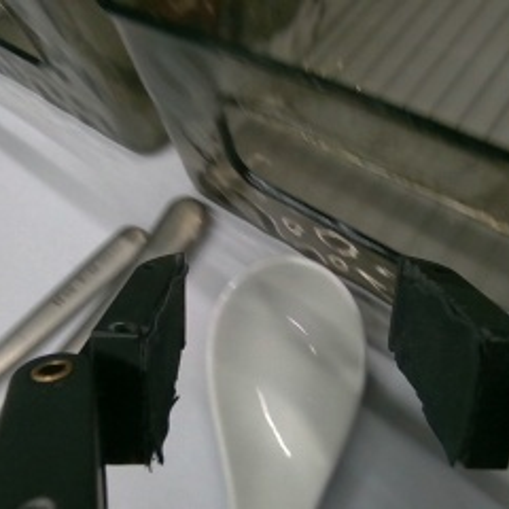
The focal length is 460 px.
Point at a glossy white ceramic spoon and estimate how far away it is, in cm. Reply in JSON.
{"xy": [285, 353], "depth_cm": 12.6}
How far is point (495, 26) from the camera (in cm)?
17.7
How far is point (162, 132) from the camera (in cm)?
17.6
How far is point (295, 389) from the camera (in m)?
0.123
